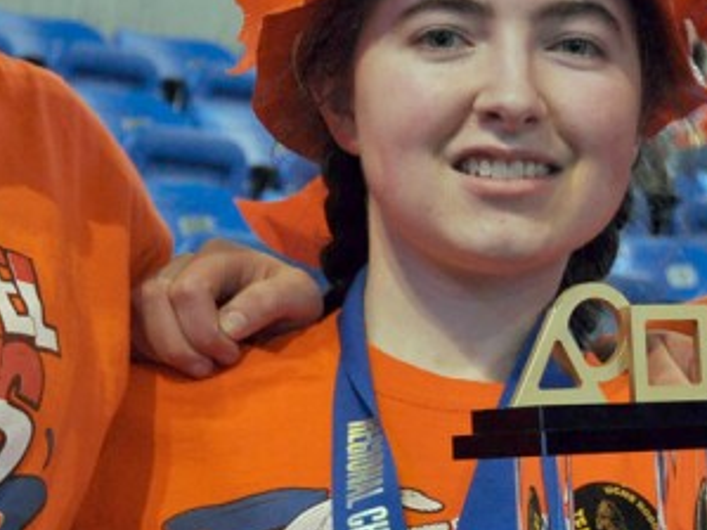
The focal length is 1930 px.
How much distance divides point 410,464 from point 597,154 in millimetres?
310

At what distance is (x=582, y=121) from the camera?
163 centimetres

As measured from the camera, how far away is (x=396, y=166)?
1678mm

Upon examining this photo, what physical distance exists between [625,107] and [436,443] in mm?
334

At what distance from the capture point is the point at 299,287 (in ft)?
5.91

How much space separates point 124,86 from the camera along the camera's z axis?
5533 millimetres

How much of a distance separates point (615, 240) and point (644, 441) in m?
0.74

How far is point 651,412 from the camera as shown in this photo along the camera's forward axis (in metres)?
1.26

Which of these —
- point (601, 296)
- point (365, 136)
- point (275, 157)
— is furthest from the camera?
point (275, 157)

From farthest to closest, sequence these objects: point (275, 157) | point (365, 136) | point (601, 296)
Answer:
point (275, 157) → point (365, 136) → point (601, 296)

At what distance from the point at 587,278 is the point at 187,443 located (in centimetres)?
46

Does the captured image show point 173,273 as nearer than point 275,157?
Yes

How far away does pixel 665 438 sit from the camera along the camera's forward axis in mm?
1262

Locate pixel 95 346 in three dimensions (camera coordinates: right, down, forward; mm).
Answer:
(-222, 70, 1694)

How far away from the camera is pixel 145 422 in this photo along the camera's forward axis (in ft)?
5.75

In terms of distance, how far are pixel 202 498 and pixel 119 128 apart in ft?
10.3

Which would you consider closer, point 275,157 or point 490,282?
point 490,282

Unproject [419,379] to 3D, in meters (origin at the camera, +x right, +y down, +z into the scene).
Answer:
(0.06, 0.10, 1.73)

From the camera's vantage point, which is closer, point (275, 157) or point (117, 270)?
point (117, 270)

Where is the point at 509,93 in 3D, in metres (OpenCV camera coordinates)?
(0.13, -0.14, 1.61)

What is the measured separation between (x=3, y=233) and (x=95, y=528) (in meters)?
0.27

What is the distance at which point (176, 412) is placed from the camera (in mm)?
1752

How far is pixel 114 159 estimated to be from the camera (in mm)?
1855
